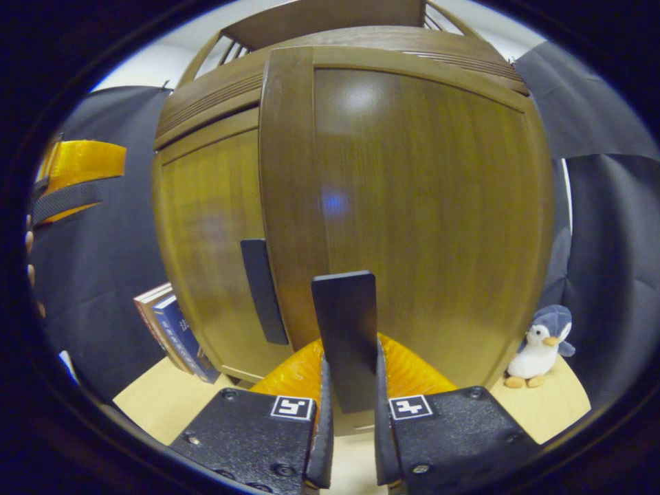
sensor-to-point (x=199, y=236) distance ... 0.261 metres
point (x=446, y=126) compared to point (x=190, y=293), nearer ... Point (x=446, y=126)
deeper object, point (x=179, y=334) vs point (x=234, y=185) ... Point (x=179, y=334)
